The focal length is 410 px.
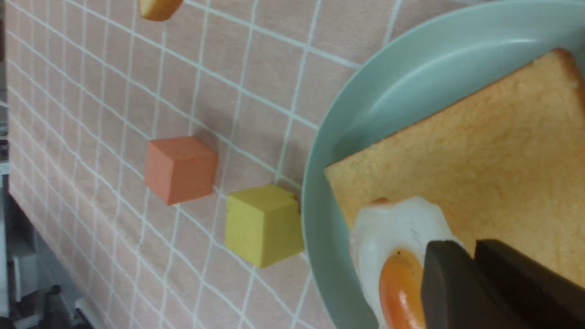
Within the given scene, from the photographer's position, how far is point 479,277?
0.303 ft

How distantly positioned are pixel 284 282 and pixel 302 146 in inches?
3.71

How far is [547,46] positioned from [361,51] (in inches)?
3.39

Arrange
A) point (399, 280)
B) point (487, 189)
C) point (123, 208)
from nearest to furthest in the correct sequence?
point (399, 280) → point (487, 189) → point (123, 208)

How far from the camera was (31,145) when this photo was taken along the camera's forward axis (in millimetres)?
589

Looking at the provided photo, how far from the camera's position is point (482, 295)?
8.7 cm

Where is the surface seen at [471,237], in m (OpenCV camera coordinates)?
(0.066, 0.025, 0.162)

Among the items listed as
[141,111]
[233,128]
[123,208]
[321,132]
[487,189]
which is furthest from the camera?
[123,208]

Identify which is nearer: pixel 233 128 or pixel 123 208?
pixel 233 128

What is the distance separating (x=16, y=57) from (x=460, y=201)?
0.65 metres

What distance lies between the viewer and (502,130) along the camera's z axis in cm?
15.1

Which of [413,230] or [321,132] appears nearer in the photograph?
[413,230]

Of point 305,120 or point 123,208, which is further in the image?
point 123,208

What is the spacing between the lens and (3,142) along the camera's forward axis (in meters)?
0.72

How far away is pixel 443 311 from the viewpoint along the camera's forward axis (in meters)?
0.09

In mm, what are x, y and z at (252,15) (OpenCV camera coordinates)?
(-30, -98, 260)

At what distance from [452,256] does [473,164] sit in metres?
0.07

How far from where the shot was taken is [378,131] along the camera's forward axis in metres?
0.21

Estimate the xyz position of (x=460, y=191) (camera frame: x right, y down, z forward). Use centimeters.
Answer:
(6.2, 0.8, 16.4)

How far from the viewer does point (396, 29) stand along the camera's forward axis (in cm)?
19.8

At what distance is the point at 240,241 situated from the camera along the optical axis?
0.804 ft

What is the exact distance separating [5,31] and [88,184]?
317 millimetres

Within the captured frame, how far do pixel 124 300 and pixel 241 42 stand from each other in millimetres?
324
